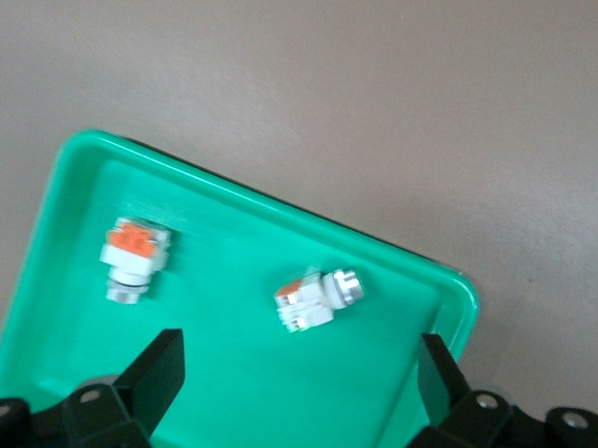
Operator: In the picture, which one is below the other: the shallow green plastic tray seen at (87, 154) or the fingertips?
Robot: the fingertips
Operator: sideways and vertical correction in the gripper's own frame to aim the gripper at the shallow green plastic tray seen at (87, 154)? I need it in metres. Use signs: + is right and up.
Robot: [-0.175, 0.088]
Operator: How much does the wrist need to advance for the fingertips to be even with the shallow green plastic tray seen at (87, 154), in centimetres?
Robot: 14.9
